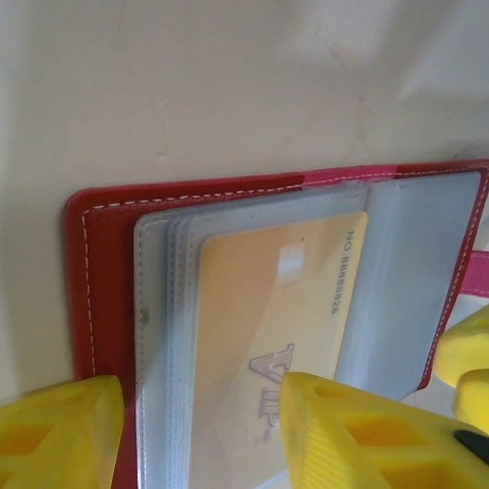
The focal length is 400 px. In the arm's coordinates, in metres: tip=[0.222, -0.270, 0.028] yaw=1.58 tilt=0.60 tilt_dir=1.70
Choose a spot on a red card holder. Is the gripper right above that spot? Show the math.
Red card holder: pixel (101, 216)
Where the gripper would land: (191, 386)
Gap right in the image ≈ -0.017 m
Gap up in the image ≈ 0.044 m
Image right, in the arm's axes = (cos(yaw), sin(yaw)) = (cos(1.58), sin(1.58)) = (-0.009, 1.000)
Image up, in the arm's axes = (-sin(yaw), cos(yaw)) = (-1.000, -0.009)
Move = gap right × image right + gap up × image up = -0.017 × (-0.009, 1.000) + 0.044 × (-1.000, -0.009) = (-0.044, -0.017) m
New position = tip + move = (0.222, -0.270) + (-0.044, -0.017) = (0.178, -0.287) m
Distance to move = √((-0.044)² + (-0.017)²) = 0.047 m
Lined up (within 0.02 m)? 0.047 ≥ 0.02, so no
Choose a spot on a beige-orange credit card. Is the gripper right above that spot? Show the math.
Beige-orange credit card: pixel (275, 285)
Where the gripper would land: (191, 386)
Gap right in the image ≈ 0.024 m
Gap up in the image ≈ 0.020 m
Image right, in the arm's axes = (cos(yaw), sin(yaw)) = (cos(1.58), sin(1.58)) = (-0.009, 1.000)
Image up, in the arm's axes = (-sin(yaw), cos(yaw)) = (-1.000, -0.009)
Move = gap right × image right + gap up × image up = 0.024 × (-0.009, 1.000) + 0.020 × (-1.000, -0.009) = (-0.020, 0.024) m
New position = tip + move = (0.222, -0.270) + (-0.020, 0.024) = (0.202, -0.246) m
Distance to move = √((-0.020)² + 0.024²) = 0.031 m
Lined up (within 0.02 m)? 0.031 ≥ 0.02, so no
